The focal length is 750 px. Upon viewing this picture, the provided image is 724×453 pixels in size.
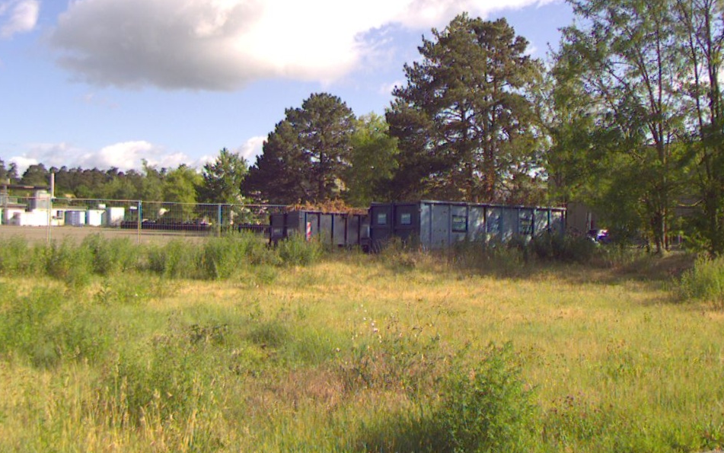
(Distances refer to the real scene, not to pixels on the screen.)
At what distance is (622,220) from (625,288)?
6984mm

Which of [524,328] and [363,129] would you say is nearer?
[524,328]

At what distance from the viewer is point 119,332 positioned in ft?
27.9

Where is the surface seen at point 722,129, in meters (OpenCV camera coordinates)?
(9.00, -2.35, 19.37)

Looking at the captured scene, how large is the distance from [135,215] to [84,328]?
2361 cm

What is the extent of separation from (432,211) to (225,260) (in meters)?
8.24

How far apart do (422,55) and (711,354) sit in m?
57.5

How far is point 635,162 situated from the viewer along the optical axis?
22.7 metres

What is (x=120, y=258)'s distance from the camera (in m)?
15.9

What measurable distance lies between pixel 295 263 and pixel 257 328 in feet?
27.7

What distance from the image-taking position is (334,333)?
849 centimetres

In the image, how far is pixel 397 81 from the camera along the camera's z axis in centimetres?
6396

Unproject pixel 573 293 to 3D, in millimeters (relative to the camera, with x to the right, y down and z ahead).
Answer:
(3921, 1197, 14304)

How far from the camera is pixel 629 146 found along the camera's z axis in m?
23.4

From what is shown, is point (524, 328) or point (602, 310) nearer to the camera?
point (524, 328)

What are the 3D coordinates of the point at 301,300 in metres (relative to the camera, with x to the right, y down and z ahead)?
(-0.93, 1.07, 11.37)

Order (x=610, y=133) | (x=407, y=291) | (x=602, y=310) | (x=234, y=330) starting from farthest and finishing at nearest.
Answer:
(x=610, y=133)
(x=407, y=291)
(x=602, y=310)
(x=234, y=330)

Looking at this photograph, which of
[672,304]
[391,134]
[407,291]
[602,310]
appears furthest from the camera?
[391,134]

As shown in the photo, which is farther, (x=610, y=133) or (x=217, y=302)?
(x=610, y=133)

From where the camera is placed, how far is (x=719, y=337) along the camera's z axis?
8542 millimetres

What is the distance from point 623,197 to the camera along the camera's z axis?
21.8m

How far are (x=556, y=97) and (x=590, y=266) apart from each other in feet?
23.7

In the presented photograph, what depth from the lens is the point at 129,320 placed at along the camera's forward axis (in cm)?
862
